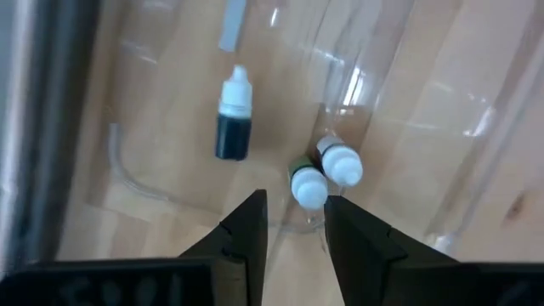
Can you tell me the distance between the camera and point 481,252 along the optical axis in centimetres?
18.4

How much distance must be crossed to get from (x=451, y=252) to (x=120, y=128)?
22.7 cm

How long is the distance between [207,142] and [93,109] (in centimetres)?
6.9

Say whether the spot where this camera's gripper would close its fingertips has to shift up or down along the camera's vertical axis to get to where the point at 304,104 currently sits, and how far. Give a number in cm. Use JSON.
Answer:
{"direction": "up", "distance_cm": 4.8}

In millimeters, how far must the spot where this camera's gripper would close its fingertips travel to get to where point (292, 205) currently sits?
66

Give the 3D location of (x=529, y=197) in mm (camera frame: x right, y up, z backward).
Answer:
(162, -27, -174)

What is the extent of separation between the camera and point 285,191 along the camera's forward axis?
0.566ft

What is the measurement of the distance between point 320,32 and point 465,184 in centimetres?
12.9

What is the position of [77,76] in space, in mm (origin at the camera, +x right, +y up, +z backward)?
(-109, 44, -151)

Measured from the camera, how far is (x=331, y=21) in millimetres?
148

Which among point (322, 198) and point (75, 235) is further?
point (75, 235)

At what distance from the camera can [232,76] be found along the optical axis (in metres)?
0.15

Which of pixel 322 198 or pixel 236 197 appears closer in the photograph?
pixel 322 198

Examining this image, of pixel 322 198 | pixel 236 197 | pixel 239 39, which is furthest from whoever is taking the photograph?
pixel 236 197

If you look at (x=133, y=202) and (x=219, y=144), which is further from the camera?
(x=133, y=202)

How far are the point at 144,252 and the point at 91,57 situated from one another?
0.12 m

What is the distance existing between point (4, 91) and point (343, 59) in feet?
0.62

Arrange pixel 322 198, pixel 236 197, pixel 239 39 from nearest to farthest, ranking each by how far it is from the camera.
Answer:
pixel 322 198 < pixel 239 39 < pixel 236 197

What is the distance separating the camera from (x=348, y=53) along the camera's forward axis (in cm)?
15.2

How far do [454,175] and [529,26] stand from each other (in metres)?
0.09

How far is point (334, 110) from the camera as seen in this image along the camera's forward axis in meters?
0.16

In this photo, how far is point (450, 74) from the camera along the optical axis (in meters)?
0.15

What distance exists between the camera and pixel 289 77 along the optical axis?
0.509 ft

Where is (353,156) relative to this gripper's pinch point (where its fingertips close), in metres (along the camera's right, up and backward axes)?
(0.026, 0.019, -0.017)

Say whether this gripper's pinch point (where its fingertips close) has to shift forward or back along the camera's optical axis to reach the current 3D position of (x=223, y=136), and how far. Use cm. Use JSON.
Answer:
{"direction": "forward", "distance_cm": 3.5}

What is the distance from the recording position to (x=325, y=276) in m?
0.19

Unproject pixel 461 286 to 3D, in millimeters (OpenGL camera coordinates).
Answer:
(28, -20, -41)
